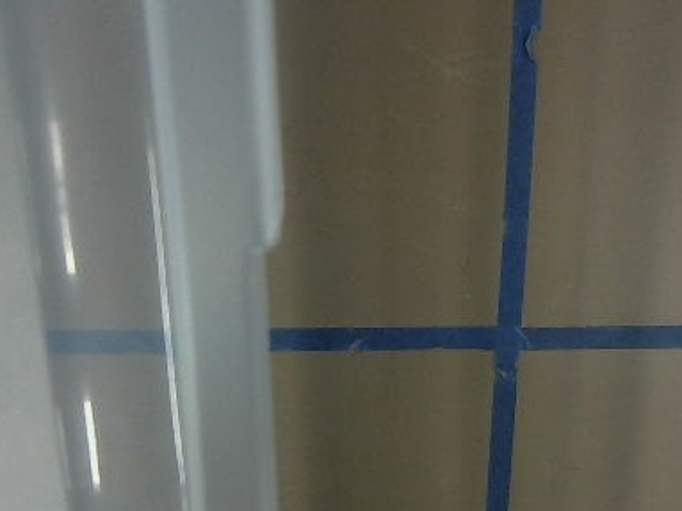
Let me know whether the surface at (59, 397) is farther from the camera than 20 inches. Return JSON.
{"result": false}
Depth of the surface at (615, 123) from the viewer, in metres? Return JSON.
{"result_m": 0.309}
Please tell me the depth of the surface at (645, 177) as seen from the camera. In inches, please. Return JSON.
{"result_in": 12.4}
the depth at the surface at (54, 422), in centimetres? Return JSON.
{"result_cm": 33.9}
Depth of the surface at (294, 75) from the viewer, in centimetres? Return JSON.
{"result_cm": 30.5}
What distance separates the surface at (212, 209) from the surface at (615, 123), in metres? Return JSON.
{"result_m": 0.154}
